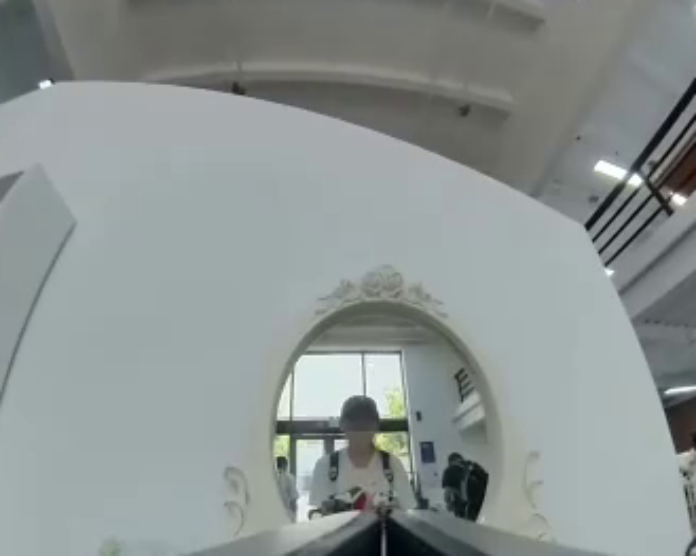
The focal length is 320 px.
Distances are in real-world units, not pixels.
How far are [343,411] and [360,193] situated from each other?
68.1 centimetres

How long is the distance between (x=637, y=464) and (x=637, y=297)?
251.7cm

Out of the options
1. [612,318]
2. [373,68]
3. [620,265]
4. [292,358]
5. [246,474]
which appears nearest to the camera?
[246,474]

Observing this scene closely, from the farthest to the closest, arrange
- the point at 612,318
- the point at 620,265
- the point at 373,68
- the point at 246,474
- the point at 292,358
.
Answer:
the point at 373,68 > the point at 620,265 > the point at 612,318 > the point at 292,358 > the point at 246,474

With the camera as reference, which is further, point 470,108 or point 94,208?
point 470,108

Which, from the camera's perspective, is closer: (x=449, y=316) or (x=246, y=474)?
(x=246, y=474)

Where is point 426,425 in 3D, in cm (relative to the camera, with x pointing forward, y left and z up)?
(58.2, -15.8, -29.8)

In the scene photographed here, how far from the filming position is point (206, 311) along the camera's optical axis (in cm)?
70.8

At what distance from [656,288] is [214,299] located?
3.166 metres

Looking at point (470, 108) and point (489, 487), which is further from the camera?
point (470, 108)

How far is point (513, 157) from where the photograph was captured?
170.88 inches

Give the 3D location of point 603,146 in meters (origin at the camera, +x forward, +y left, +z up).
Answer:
(4.149, -3.914, 2.292)

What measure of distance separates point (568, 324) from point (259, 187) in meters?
1.009

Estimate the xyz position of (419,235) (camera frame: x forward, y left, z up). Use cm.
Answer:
(91.4, -20.4, 12.5)

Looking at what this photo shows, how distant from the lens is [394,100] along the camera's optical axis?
166.46 inches

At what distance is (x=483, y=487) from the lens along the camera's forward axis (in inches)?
19.63

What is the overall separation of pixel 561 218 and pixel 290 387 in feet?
3.904

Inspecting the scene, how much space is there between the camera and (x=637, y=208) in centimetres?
247.9

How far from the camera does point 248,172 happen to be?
1.062m

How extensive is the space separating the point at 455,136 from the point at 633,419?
4.691 metres

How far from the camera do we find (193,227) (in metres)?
0.888

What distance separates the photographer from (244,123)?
1294mm

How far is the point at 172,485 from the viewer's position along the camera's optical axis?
0.466 metres
